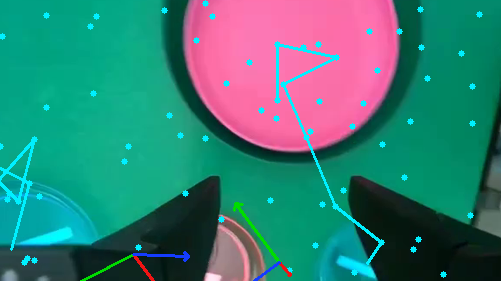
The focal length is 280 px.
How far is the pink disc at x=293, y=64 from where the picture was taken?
About 28.2 centimeters

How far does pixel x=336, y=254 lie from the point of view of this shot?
About 32.1 centimeters

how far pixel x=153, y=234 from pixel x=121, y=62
About 27.0 centimeters

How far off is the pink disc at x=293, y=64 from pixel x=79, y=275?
About 27.0 centimeters

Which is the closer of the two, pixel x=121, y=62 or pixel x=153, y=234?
Pixel x=153, y=234

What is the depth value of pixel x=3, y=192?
About 29.1 centimeters

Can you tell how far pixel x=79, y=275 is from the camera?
About 3.7 centimeters

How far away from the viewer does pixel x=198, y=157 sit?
About 30.3 centimeters

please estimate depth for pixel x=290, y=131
About 29.1 centimeters

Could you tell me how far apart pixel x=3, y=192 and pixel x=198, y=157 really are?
About 20.0 centimeters

